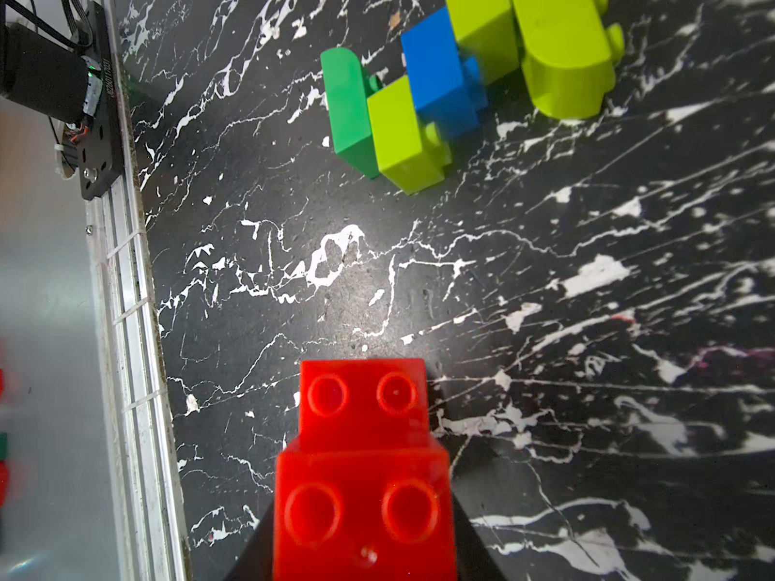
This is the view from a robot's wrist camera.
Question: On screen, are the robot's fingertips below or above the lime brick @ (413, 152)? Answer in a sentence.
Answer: The robot's fingertips appear below the lime brick @ (413, 152) in the photo.

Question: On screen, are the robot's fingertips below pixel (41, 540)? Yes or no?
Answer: No.

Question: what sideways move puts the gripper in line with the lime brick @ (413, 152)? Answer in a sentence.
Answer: Relative to the jaws, the side-to-side position of the lime brick @ (413, 152) is 1.7 cm to the right.

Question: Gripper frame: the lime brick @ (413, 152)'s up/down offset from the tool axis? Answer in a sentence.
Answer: The TCP, moving up or down in the tool frame to center on the lime brick @ (413, 152), needs to go 7.8 cm up.

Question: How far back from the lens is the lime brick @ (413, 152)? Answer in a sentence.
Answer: Seen from the camera, the lime brick @ (413, 152) lies at a depth of 12.5 cm.

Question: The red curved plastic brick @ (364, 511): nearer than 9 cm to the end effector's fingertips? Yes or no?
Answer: yes

